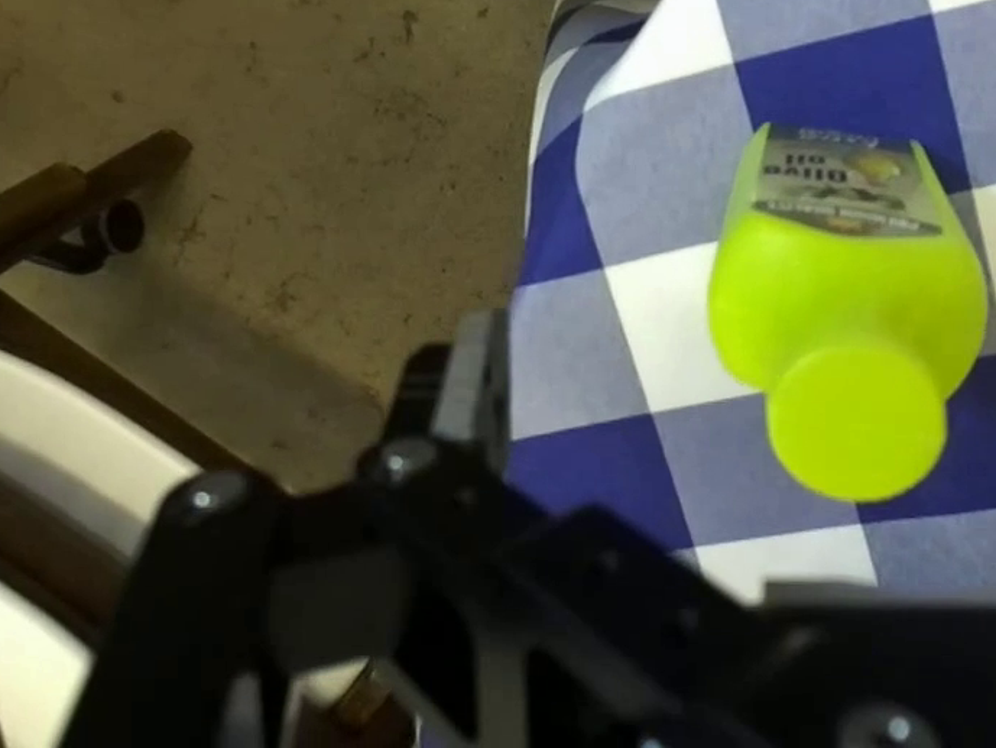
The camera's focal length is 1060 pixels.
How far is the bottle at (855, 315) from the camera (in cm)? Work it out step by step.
True size ≈ 3.9 cm
Edge pixels: (709, 279), (980, 347)
Size in the image = √((980 - 709)² + (347 - 279)²) = 279 px
Depth = focal length · true size / size in the image = 1060 · 3.9 / 279 = 14.8 cm
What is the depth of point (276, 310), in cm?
120.3
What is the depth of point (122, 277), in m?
1.232
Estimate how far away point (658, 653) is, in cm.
8.2
